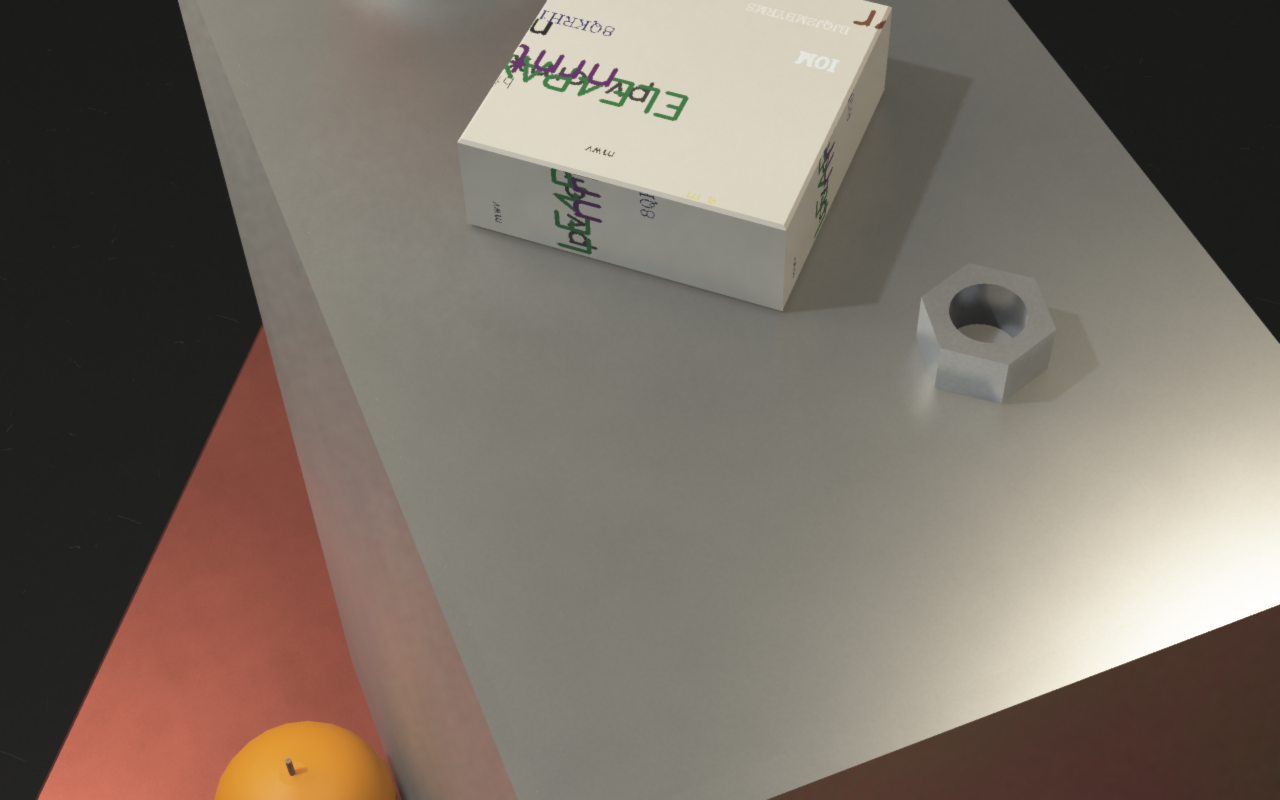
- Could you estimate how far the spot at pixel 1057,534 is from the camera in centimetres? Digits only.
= 41.2
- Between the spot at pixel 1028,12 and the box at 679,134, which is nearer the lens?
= box at 679,134
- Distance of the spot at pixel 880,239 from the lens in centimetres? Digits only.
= 46.4
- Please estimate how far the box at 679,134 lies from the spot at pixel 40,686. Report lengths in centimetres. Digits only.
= 140.9
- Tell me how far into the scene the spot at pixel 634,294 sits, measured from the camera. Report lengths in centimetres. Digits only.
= 45.5
